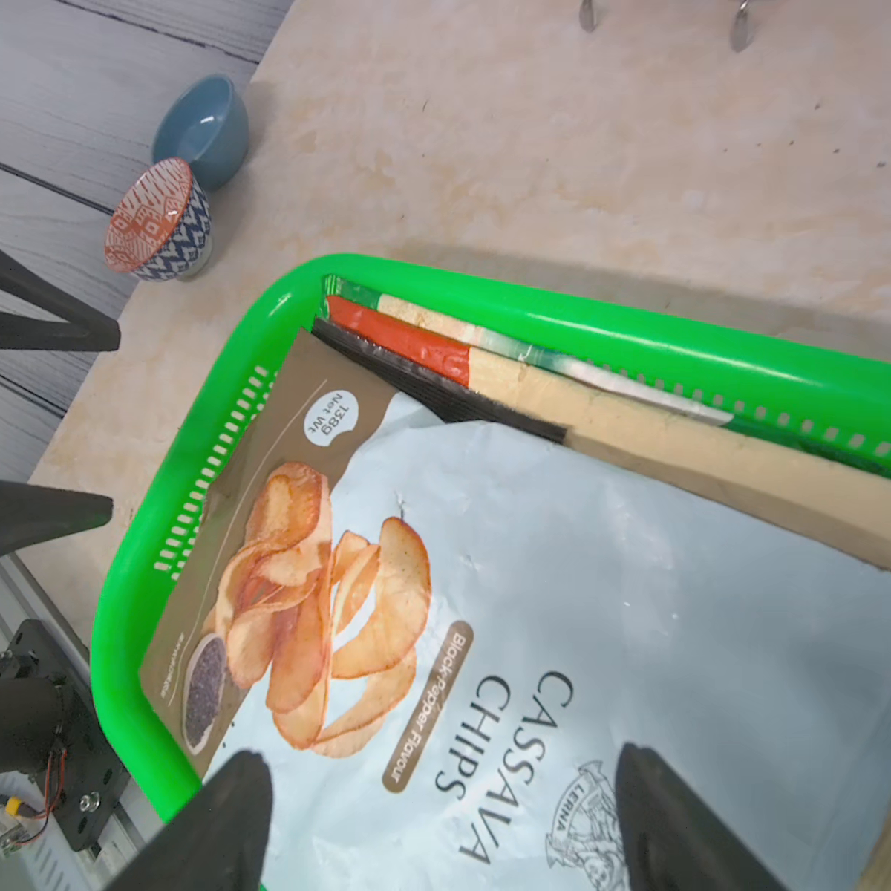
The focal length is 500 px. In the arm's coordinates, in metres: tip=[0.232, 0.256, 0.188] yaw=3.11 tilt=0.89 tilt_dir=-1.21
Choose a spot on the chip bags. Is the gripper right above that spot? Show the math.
Chip bags: at (513, 386)
Going straight down, the gripper lands at: (541, 725)
Offset right in the picture ≈ -0.009 m
Offset up in the picture ≈ 0.116 m
Picture right, in the arm's axes = (cos(yaw), sin(yaw)) = (cos(3.11), sin(3.11)) = (-1.000, 0.032)
Picture up, in the arm's axes = (-sin(yaw), cos(yaw)) = (-0.032, -1.000)
Move = offset right × picture right + offset up × picture up = -0.009 × (-1.000, 0.032) + 0.116 × (-0.032, -1.000) = (0.005, -0.116) m
New position = tip + move = (0.232, 0.256) + (0.005, -0.116) = (0.237, 0.140) m
Distance to move = √(0.005² + (-0.116)²) = 0.116 m
Lined up (within 0.02 m)? 0.116 ≥ 0.02, so no
